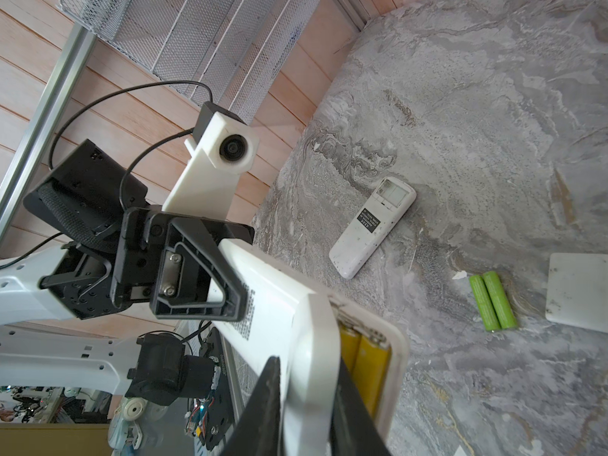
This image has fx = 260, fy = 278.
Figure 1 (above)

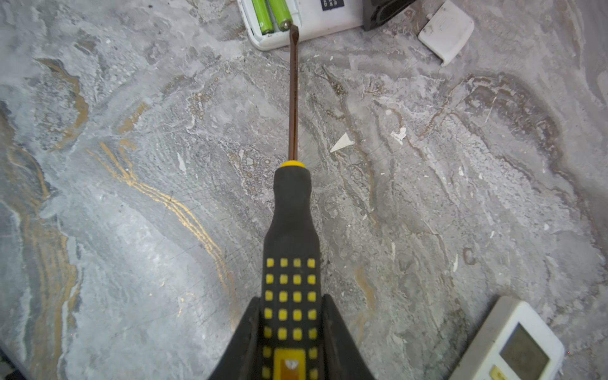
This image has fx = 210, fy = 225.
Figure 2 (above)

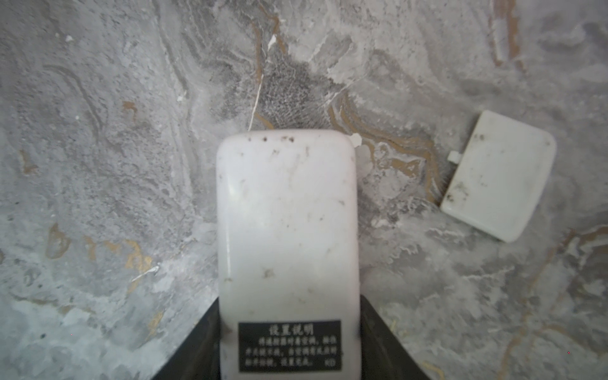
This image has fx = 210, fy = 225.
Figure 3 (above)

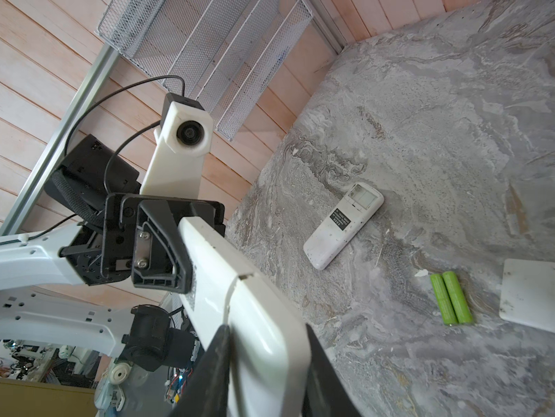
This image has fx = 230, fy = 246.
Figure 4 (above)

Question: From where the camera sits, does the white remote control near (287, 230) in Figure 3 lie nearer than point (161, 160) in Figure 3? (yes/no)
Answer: Yes

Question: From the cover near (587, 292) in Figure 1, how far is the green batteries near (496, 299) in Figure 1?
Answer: 2.0 in

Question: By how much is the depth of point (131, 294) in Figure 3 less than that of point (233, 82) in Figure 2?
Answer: 1.6 in

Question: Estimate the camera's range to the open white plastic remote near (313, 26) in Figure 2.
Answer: 5.8 in

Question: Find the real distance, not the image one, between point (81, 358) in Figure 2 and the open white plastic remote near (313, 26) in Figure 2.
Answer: 9.3 in

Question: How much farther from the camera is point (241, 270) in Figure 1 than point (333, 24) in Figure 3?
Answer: 1.4 in

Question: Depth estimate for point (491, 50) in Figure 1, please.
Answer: 12.1 in

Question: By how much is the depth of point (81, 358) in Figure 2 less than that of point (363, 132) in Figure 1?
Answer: 12.7 in

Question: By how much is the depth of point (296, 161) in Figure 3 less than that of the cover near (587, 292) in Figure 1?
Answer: 3.8 in

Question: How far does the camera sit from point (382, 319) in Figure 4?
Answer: 10.3 in

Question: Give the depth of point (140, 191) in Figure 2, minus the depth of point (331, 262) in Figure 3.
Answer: 2.2 in

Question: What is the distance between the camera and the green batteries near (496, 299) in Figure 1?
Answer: 8.1 in

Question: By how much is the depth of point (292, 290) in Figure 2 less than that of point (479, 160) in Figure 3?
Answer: 0.8 in

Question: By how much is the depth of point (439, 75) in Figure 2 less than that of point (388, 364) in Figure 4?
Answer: 2.4 in

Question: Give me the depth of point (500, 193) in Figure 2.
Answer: 7.0 in

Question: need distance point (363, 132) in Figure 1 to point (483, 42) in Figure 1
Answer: 7.3 in

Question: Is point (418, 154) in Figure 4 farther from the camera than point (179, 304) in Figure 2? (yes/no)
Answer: Yes

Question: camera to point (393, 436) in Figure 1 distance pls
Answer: 9.1 in

